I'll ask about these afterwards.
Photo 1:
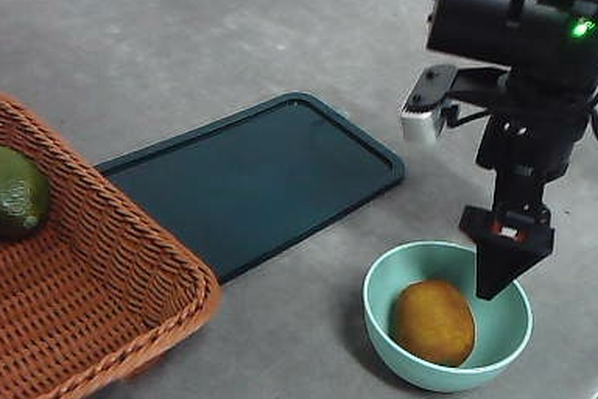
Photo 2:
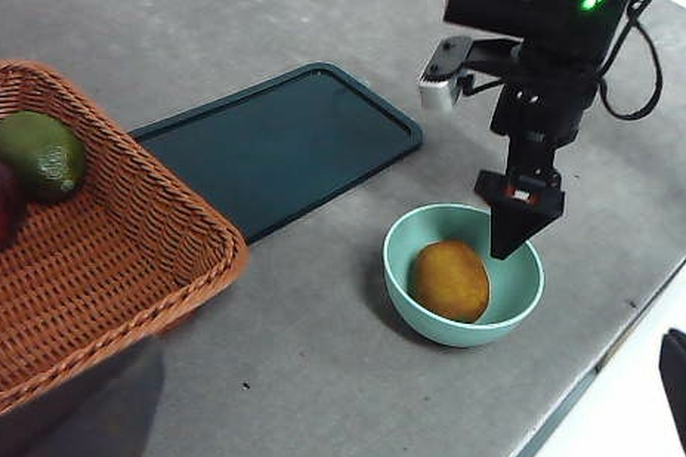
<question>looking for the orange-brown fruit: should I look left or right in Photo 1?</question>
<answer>right</answer>
